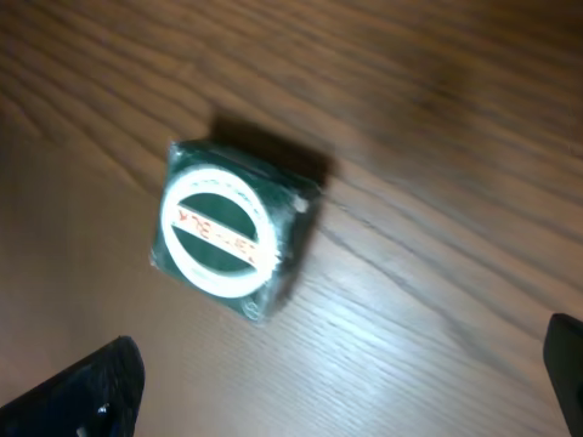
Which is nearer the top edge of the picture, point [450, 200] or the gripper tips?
Point [450, 200]
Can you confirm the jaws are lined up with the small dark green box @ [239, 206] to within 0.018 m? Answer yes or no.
No
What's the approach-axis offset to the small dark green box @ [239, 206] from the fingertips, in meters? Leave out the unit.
0.074
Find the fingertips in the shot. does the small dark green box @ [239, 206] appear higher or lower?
Higher
